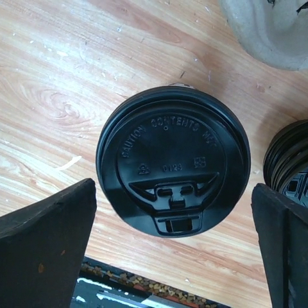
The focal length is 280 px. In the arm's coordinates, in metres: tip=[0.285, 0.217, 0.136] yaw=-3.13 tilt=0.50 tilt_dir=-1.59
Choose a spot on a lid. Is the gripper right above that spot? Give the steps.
Lid: pixel (173, 159)
Going straight down, the gripper lands at: (172, 183)
Gap right in the image ≈ 0.000 m
Gap up in the image ≈ 0.014 m
Image right, in the arm's axes = (cos(yaw), sin(yaw)) = (cos(-3.13), sin(-3.13)) = (-1.000, -0.012)
Image up, in the arm's axes = (-sin(yaw), cos(yaw)) = (0.012, -1.000)
Move = gap right × image right + gap up × image up = 0.000 × (-1.000, -0.012) + 0.014 × (0.012, -1.000) = (0.000, -0.014) m
New position = tip + move = (0.285, 0.217) + (0.000, -0.014) = (0.285, 0.203) m
Length of the move = √(0.000² + (-0.014)²) = 0.014 m
Lined up (within 0.02 m)? 0.014 < 0.02, so yes
